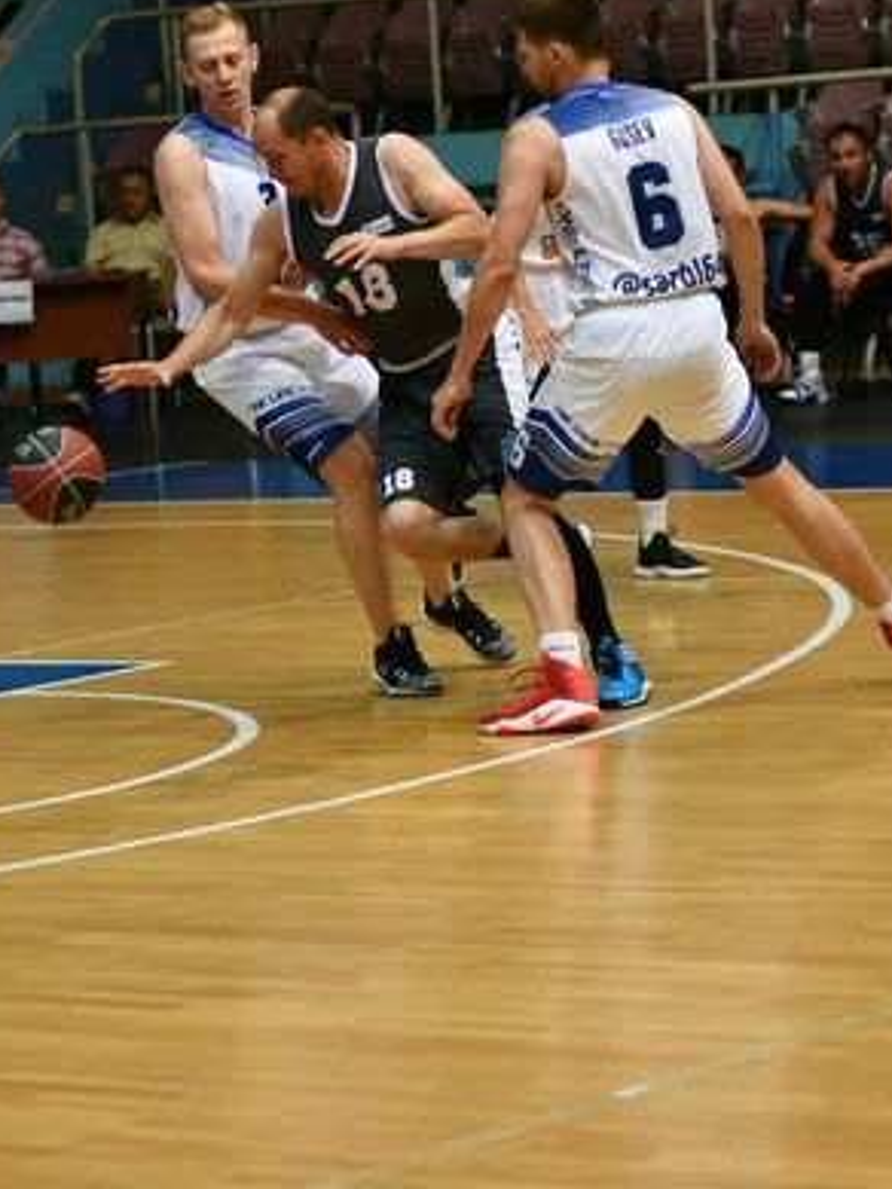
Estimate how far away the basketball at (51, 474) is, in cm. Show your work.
Endpoints: (7, 474), (106, 474)
True size ≈ 28.0 cm
Size in pixels = 106 − 7 = 99 px
Focal length ≈ 3080 px
Distance from the camera = focal length × true size / size in pixels = 3080 × 28.0 / 99 = 871.1 cm
